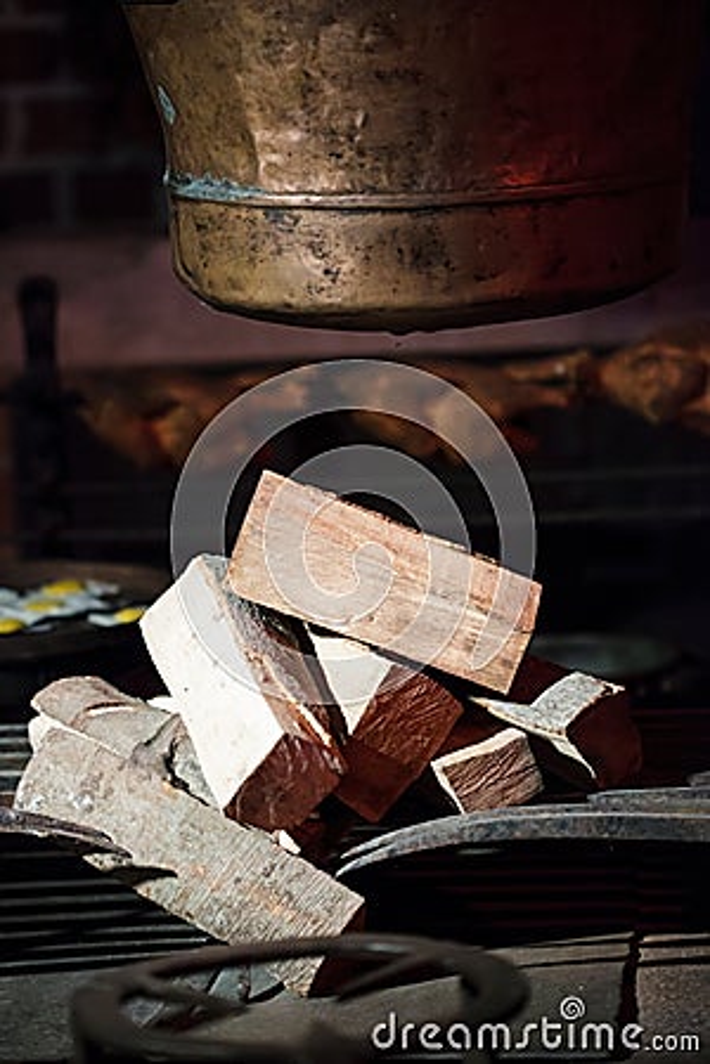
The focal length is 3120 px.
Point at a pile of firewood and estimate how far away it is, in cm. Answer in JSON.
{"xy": [315, 715], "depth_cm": 254.3}
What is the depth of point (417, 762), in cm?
258.8
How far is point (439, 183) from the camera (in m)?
2.393
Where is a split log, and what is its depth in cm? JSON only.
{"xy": [188, 852], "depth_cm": 250.7}
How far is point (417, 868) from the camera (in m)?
2.674
